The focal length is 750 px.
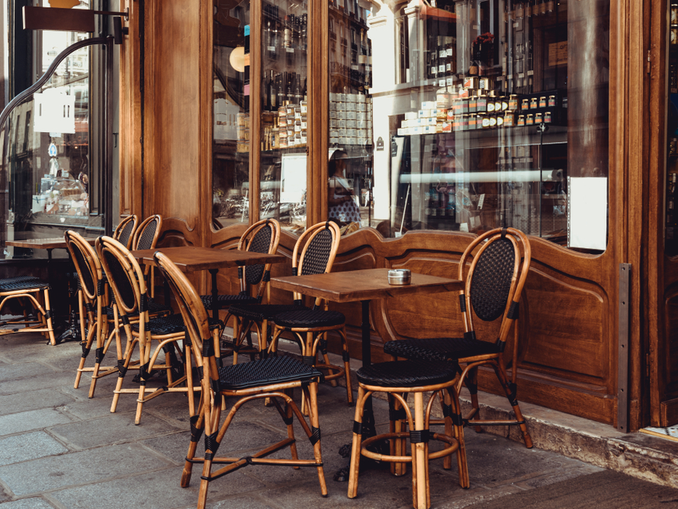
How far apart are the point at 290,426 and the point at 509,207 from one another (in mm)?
1718

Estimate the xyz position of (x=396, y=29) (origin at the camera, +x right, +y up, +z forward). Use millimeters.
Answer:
(371, 1440, 4788)

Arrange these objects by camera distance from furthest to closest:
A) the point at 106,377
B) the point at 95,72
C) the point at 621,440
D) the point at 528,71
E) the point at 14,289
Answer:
the point at 95,72, the point at 14,289, the point at 106,377, the point at 528,71, the point at 621,440

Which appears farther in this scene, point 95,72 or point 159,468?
point 95,72

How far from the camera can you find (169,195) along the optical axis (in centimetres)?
709

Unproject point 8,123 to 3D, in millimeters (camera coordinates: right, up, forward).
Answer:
(-3011, 1196, 6870)

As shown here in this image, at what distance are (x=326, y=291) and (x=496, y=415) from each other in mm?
1258

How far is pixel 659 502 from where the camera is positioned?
2.75m

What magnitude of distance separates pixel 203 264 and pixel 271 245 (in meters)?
0.87

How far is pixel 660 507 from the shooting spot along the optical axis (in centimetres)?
270

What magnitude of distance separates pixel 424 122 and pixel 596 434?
2.16 meters

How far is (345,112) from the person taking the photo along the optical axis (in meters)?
5.13

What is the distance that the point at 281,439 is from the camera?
349 centimetres

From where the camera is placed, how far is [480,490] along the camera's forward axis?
2.87 metres

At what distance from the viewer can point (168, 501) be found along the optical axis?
2.77m

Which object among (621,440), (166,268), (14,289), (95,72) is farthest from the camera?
(95,72)

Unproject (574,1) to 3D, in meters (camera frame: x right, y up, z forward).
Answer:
(1.14, 1.22, 3.60)

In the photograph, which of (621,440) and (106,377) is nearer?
(621,440)

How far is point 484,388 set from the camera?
4001mm

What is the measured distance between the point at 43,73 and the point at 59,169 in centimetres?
159

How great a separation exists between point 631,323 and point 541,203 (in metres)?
0.80

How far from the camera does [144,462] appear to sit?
10.5 feet

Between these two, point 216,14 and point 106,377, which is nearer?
point 106,377
